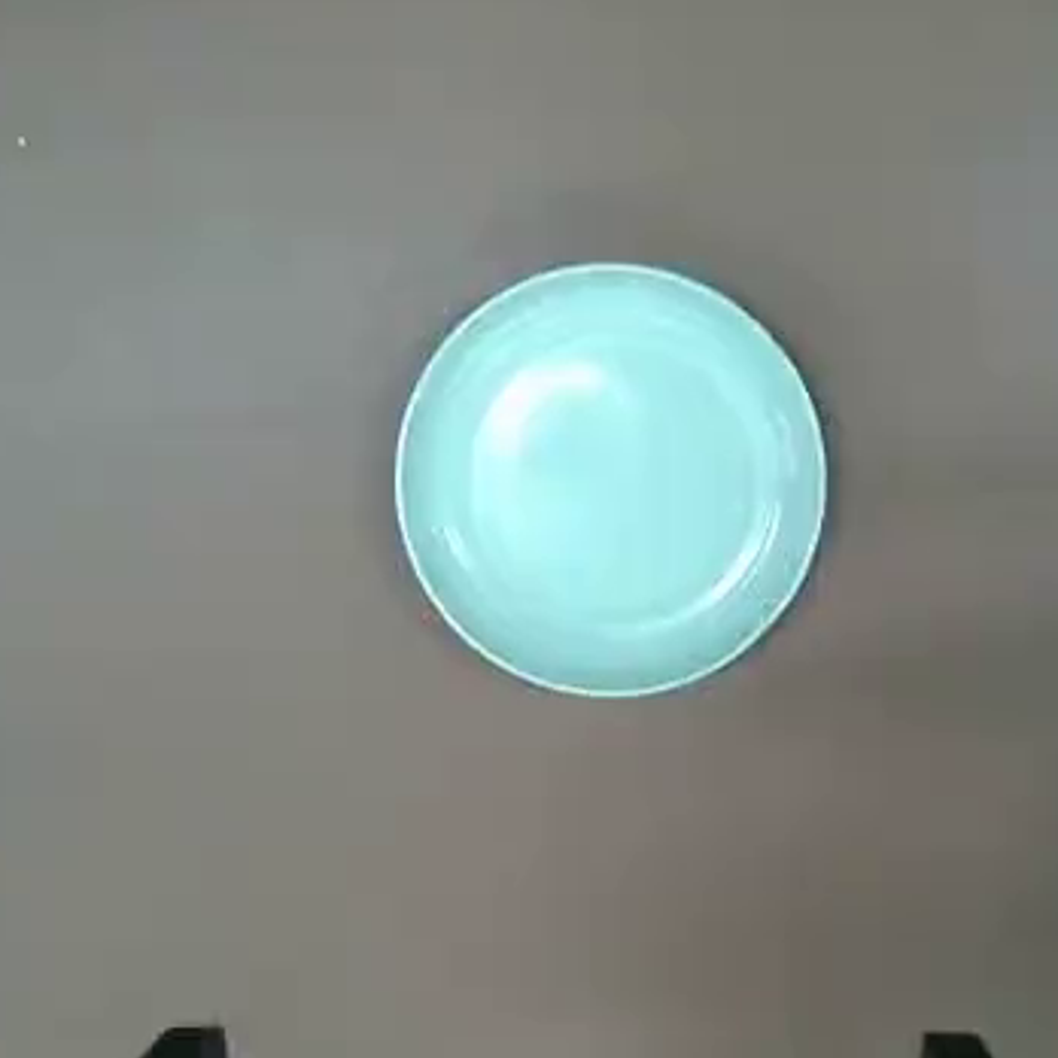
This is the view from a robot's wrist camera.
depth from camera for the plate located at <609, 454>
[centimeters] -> 55.6 cm.
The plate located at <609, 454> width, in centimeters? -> I'd estimate 20.0 cm.
